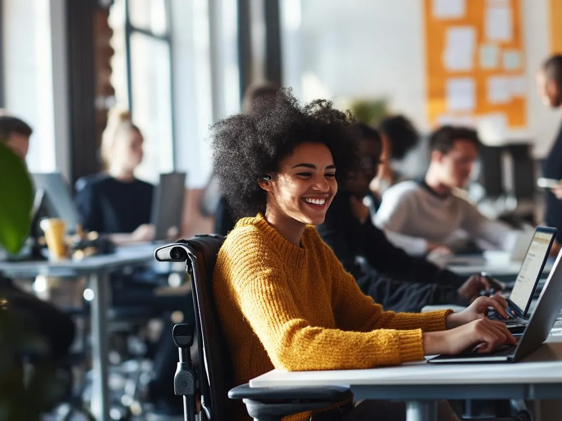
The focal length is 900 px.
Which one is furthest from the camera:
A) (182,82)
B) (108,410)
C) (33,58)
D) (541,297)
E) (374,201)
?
(182,82)

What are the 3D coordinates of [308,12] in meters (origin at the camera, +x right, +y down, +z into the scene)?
(0.31, -2.26, 10.21)

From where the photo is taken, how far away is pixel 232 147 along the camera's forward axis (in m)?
1.78

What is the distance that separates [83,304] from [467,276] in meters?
1.90

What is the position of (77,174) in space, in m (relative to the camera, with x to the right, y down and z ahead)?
(-1.15, -0.20, 5.12)

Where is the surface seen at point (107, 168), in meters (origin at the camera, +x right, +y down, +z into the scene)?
(-0.97, -0.24, 5.06)

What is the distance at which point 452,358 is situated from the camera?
1.43 meters

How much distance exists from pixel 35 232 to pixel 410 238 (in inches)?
60.8

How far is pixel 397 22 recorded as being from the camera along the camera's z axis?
9.85 metres

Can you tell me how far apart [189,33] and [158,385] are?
187 inches

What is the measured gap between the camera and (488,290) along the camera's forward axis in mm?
2349

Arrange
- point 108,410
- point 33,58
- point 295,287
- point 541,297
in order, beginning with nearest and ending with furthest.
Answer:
point 541,297 → point 295,287 → point 108,410 → point 33,58

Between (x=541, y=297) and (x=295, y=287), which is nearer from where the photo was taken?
(x=541, y=297)

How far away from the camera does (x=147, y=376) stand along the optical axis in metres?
4.51

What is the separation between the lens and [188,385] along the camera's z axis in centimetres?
156

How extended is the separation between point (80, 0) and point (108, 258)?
7.13ft

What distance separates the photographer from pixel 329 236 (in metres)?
2.52

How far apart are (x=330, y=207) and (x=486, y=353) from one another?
1192 mm

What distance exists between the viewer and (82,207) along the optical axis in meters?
4.62

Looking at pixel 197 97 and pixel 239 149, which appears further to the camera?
pixel 197 97

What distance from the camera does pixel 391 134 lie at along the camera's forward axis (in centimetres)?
451

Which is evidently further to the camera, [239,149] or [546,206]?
[546,206]

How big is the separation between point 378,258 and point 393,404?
4.05 feet
